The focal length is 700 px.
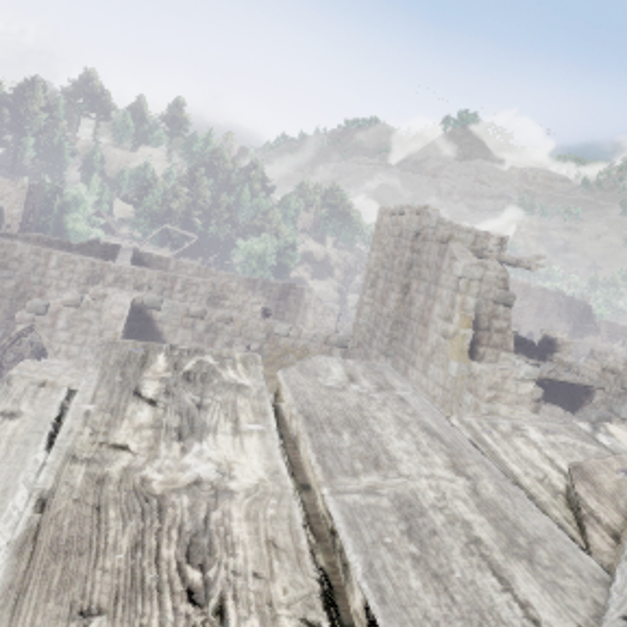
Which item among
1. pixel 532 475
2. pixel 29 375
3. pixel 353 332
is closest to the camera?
pixel 532 475

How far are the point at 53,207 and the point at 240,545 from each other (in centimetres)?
7965

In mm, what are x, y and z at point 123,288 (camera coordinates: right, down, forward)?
(-7219, -997, 30327)

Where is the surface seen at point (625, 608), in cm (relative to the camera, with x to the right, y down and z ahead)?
(50, 47, 104)

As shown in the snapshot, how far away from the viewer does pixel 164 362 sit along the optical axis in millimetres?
2619

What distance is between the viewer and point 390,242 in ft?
96.9

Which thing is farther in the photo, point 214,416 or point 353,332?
point 353,332

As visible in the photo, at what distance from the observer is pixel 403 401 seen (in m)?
2.60

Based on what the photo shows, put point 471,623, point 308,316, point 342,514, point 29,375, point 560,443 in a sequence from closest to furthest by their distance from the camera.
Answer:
1. point 471,623
2. point 342,514
3. point 560,443
4. point 29,375
5. point 308,316

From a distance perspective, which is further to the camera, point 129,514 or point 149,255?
point 149,255

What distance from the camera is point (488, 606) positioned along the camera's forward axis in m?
1.25

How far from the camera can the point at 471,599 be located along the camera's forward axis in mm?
1273

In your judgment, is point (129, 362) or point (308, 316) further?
point (308, 316)

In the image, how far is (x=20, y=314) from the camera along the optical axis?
29.1 meters

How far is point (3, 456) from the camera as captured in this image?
6.17 feet

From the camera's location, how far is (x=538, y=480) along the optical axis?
2083mm

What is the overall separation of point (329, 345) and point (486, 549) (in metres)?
29.5

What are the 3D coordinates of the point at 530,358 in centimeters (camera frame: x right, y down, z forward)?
(1052, 223, 3224)

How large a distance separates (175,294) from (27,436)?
32.2 meters

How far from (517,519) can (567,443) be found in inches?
35.6

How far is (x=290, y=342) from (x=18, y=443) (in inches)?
1131

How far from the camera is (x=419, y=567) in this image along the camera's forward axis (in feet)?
4.52

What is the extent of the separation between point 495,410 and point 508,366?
60.9 inches
